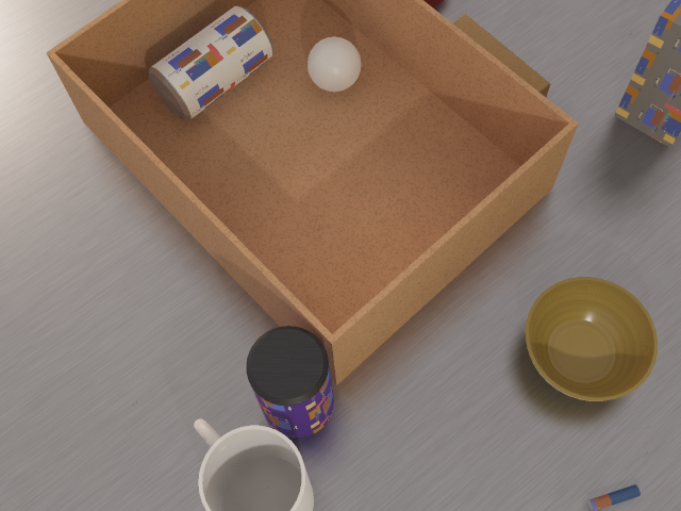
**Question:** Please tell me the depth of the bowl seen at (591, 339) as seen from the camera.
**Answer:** around 813mm

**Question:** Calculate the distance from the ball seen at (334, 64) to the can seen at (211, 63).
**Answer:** around 126mm

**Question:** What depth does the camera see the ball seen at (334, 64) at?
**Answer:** around 891mm

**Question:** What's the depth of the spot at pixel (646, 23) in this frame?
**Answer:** around 967mm

